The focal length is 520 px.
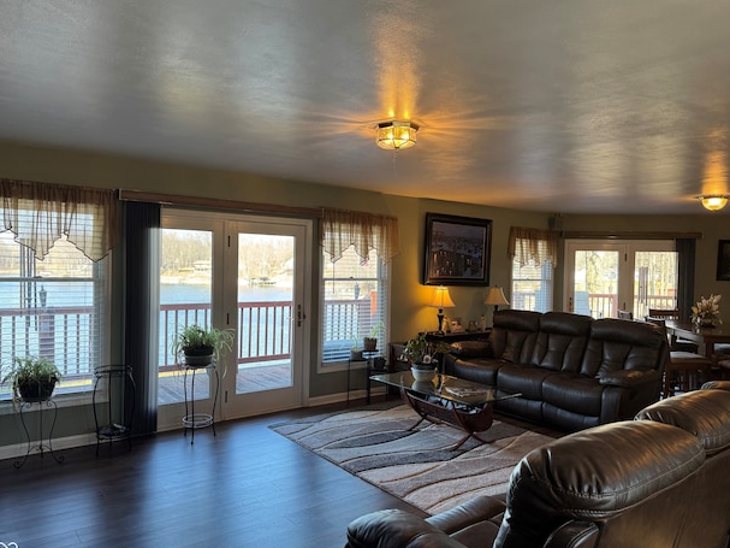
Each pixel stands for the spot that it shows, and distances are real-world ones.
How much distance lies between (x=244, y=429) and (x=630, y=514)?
4084 mm

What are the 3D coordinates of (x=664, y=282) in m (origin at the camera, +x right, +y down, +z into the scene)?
(4.55, 0.13, 7.92)

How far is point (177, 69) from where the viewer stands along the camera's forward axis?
7.97 ft

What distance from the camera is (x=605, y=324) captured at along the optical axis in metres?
5.25

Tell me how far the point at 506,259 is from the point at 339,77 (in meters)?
5.68

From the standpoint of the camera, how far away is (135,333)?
4.53 meters

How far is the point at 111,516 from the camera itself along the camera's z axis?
10.2 ft

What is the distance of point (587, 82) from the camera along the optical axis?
2.48 meters

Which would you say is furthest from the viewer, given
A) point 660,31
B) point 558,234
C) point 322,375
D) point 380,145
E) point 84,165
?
point 558,234

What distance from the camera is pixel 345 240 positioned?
5824 mm

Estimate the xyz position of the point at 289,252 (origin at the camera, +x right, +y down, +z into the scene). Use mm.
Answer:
(-799, -229, 5539)

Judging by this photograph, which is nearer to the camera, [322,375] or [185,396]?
[185,396]

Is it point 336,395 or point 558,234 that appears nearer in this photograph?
point 336,395

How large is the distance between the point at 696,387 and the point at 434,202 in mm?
3697

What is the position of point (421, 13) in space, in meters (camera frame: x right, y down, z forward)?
(0.20, -0.91, 1.84)

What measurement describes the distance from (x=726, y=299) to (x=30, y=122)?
8754 mm

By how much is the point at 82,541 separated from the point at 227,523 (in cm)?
76

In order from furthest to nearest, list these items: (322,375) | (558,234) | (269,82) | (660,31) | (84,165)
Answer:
1. (558,234)
2. (322,375)
3. (84,165)
4. (269,82)
5. (660,31)

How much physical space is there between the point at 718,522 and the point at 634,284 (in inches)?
273

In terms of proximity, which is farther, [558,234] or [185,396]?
[558,234]

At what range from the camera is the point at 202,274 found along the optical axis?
498 cm

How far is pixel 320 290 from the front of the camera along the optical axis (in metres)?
5.76

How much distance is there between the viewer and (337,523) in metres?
3.07
